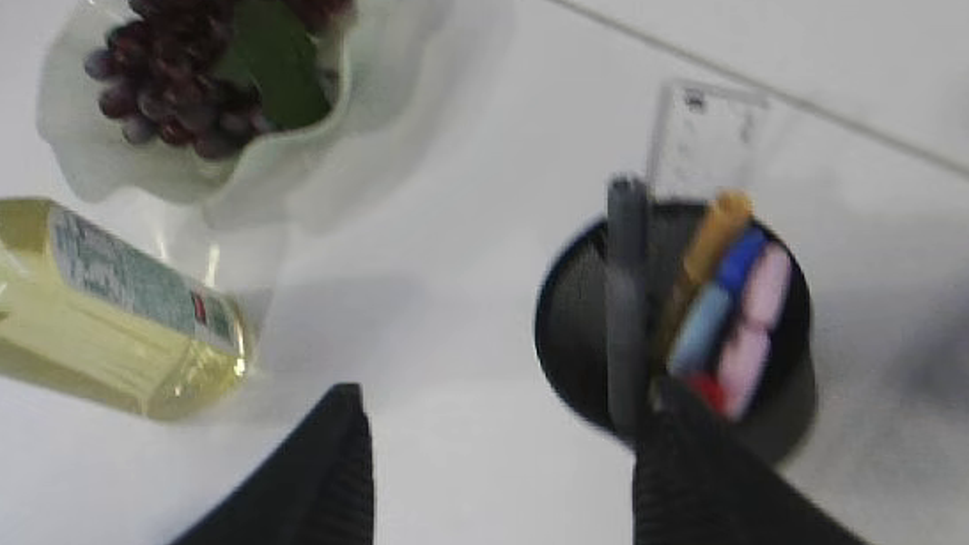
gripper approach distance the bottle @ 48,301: 19.2 cm
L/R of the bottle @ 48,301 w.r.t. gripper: left
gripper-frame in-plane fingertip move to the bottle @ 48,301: 16.5 cm left, 9.0 cm down
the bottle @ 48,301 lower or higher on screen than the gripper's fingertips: higher
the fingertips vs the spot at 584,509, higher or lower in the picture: higher
